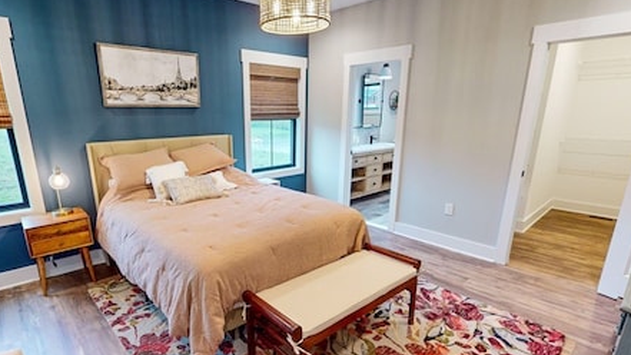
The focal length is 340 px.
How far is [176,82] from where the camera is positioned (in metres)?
3.48

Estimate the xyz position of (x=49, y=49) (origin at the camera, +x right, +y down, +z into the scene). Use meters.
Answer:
(-2.23, -1.06, 2.66)

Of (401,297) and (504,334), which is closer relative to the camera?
(504,334)

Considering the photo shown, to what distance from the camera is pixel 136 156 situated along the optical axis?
3.05 m

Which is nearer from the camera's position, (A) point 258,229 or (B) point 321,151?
(A) point 258,229

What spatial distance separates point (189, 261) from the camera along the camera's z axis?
176 centimetres

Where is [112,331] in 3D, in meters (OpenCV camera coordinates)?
(-1.41, 1.06, 2.09)

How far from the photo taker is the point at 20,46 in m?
2.52

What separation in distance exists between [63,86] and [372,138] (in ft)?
17.1

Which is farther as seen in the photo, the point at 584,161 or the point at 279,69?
the point at 584,161

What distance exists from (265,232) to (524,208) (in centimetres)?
377

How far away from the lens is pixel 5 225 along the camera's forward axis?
8.22 ft

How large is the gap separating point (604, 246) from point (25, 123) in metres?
5.87

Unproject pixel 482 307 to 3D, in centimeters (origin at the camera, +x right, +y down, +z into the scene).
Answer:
(126, 100, 265)

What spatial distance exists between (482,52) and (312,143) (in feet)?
7.72

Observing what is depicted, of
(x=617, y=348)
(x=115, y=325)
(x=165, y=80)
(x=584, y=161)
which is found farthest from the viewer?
(x=584, y=161)

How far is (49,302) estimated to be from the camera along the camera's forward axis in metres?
2.36

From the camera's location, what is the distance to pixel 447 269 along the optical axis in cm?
327

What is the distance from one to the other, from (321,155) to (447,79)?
1917 mm

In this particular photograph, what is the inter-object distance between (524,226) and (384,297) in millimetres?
3351

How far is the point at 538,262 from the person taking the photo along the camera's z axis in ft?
11.6

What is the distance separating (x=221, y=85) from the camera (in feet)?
12.8

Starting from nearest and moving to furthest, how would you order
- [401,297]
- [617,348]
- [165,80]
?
[617,348]
[401,297]
[165,80]
